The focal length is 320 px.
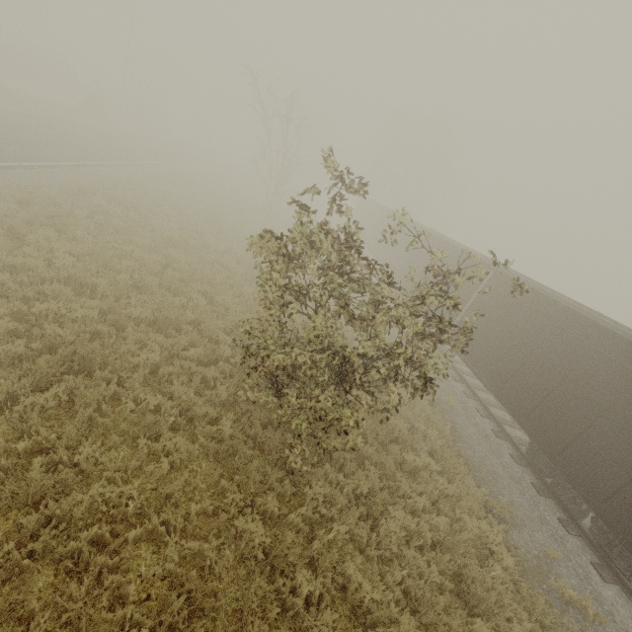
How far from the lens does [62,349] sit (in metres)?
6.06

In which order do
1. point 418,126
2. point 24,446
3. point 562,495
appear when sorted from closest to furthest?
1. point 24,446
2. point 562,495
3. point 418,126

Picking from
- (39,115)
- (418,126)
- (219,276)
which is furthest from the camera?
(418,126)

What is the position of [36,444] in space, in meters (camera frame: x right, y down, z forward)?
(-4.43, 2.04, 5.00)

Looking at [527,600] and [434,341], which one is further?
[527,600]

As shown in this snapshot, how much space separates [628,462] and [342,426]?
23.3 feet

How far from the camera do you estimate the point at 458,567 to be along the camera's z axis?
6.48 m

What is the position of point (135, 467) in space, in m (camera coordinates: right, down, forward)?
(-3.12, 2.63, 5.48)

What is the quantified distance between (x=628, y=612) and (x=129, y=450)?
10811mm

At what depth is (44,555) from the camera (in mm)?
4066

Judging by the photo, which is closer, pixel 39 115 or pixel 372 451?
pixel 372 451

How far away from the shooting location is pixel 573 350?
9125 millimetres

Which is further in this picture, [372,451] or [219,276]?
[219,276]

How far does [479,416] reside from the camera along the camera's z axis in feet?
38.6

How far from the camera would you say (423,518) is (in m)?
6.90

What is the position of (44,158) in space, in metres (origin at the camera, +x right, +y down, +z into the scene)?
(-13.42, -7.80, 15.65)

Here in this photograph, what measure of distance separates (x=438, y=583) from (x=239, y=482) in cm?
415

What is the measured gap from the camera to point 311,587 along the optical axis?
16.1 feet

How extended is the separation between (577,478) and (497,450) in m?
2.48

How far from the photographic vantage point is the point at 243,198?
98.3 feet
